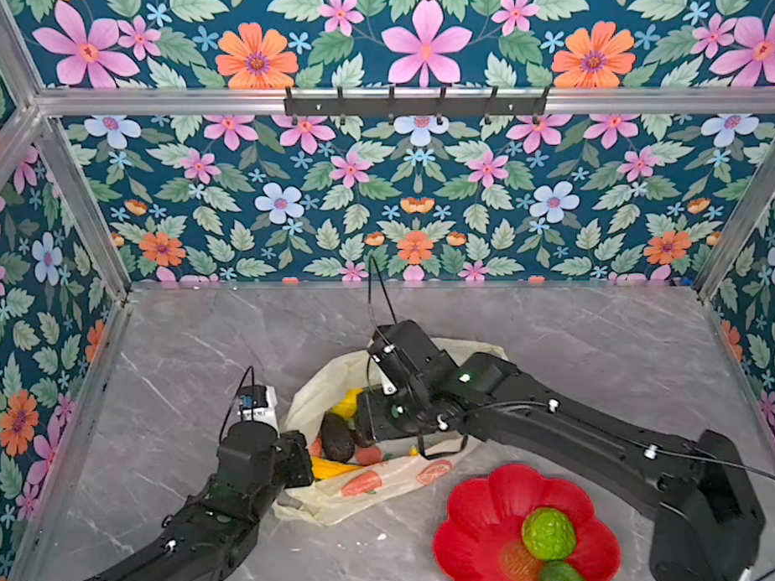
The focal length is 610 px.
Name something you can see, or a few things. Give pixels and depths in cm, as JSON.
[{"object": "black hook rail", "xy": [392, 106], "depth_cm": 93.9}]
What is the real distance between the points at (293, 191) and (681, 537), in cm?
84.6
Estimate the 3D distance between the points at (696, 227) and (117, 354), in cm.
111.7
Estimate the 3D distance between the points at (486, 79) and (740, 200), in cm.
53.7
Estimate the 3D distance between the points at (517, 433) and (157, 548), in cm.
35.5
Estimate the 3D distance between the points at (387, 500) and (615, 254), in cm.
68.6
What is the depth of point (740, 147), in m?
1.038
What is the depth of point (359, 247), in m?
1.203
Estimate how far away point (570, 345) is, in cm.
114.4
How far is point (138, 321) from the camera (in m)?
1.181
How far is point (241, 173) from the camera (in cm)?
107.4
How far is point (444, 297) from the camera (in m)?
1.223
